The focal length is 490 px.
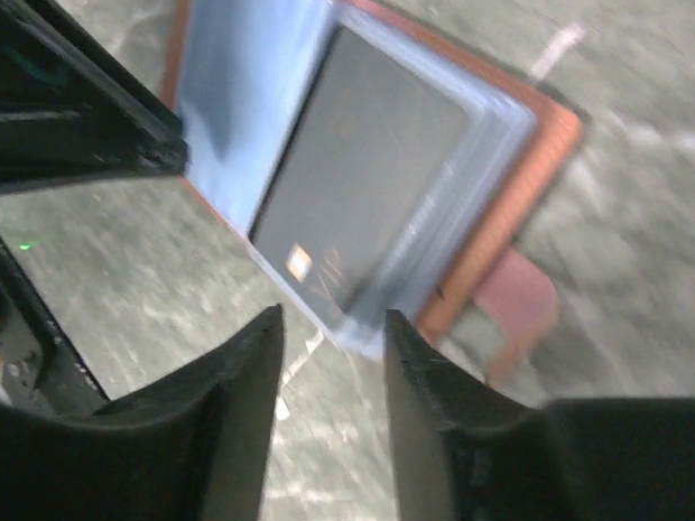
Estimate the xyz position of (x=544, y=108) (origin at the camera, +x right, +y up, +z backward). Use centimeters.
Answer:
(5.3, 4.1, -13.0)

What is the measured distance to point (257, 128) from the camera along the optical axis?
0.581 feet

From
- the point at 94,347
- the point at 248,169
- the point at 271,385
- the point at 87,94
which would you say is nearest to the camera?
the point at 271,385

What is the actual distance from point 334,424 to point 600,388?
0.108 m

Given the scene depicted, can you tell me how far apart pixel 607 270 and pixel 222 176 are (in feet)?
0.462

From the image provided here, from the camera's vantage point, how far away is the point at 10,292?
34.9 cm

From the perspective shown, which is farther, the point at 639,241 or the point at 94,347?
the point at 94,347

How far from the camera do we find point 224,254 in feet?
0.725

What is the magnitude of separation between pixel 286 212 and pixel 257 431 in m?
0.085

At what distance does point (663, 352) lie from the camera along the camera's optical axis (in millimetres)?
130

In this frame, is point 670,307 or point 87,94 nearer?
point 670,307

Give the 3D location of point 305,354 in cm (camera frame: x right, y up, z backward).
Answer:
(-1.8, -4.0, -20.6)

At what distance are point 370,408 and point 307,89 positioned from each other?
0.399ft

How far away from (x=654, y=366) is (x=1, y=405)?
0.482ft

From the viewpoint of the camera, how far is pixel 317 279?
0.551 ft

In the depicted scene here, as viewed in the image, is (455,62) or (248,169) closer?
(455,62)

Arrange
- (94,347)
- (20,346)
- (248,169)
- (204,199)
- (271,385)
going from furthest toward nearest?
(20,346) > (94,347) > (204,199) > (248,169) > (271,385)

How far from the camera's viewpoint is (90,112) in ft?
0.507

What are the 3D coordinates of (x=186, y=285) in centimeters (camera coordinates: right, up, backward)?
(-8.0, -1.2, -24.3)

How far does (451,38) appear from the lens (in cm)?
14.2

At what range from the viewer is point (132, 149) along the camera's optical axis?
166 mm

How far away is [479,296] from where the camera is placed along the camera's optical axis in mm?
154

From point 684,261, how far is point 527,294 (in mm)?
41
